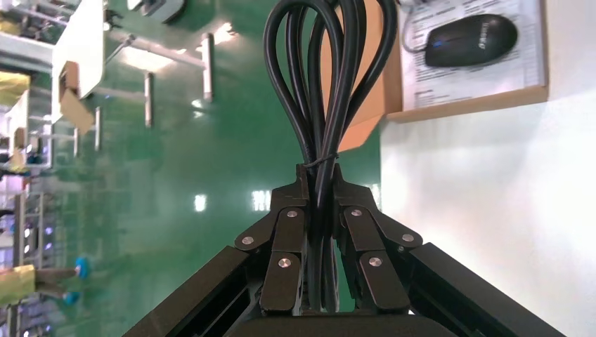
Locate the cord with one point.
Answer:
(330,70)

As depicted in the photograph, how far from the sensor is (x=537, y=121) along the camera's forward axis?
350 millimetres

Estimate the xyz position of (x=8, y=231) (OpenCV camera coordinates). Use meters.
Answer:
(-1.581, 0.321, 1.650)

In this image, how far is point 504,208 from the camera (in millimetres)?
366

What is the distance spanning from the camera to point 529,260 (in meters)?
0.352

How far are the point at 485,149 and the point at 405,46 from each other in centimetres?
18.3

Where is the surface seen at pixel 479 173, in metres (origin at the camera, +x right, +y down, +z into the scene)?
(0.228, 0.001, 0.383)

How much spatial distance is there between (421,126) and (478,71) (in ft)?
0.311

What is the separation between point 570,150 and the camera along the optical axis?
13.09 inches

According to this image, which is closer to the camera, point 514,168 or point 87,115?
point 514,168

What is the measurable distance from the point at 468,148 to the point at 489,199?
68mm

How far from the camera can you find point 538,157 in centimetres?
34.9

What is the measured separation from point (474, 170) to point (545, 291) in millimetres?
155

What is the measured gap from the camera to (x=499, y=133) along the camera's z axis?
14.63 inches

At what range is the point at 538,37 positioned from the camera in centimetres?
35.2

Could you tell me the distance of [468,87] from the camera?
0.392m

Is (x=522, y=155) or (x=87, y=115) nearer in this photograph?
(x=522, y=155)
